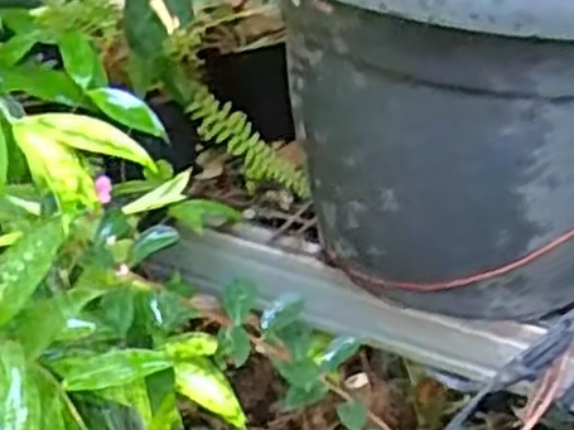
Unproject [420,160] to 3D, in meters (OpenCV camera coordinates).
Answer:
(0.096, -0.038, 0.665)

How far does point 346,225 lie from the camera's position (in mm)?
743

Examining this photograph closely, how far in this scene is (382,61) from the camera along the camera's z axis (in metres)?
0.632

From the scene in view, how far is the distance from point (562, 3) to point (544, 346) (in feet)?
1.003

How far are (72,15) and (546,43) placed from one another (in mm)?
388

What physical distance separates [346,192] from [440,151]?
9.4cm

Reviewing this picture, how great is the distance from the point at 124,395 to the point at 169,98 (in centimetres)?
27.6

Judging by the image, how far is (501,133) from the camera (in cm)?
62.5

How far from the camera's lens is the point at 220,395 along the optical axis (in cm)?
78.5

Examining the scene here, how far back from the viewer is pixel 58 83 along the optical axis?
76.7cm

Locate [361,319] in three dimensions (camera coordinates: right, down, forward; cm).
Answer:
(6.7, 9.3, 82.8)

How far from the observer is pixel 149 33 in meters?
0.760

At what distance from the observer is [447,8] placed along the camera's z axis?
557 millimetres

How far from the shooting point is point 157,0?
29.56 inches

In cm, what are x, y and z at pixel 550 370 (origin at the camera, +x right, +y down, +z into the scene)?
(21.1, 12.4, 72.4)

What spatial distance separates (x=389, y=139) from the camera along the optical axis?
0.663 m

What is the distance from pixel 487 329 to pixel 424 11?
1.052ft

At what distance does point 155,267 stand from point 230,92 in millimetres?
211
